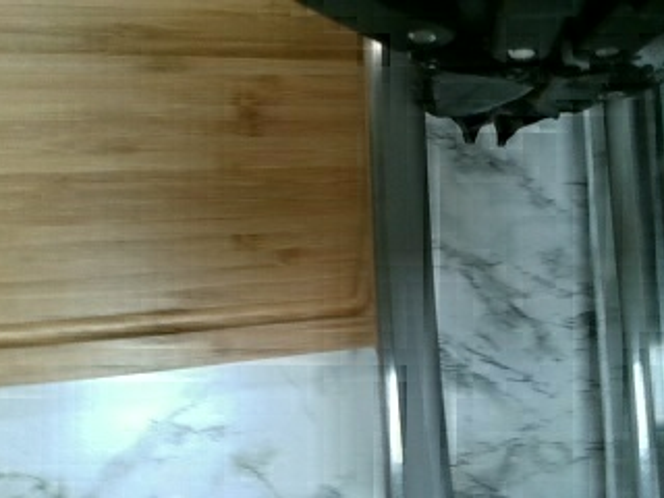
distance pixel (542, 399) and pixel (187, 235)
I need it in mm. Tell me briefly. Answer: A string stretched from pixel (542, 399) to pixel (187, 235) would measure 191mm.
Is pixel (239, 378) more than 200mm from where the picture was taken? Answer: Yes.
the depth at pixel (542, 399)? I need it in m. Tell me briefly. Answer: From the viewpoint of this photo, pixel (542, 399) is 0.319m away.
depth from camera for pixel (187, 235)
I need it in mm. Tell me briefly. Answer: Pixel (187, 235) is at a depth of 277mm.
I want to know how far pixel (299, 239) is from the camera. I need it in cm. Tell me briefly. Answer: Measured from the camera, pixel (299, 239) is 28.6cm away.
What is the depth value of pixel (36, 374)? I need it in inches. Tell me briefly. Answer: The distance from the camera to pixel (36, 374) is 10.3in.
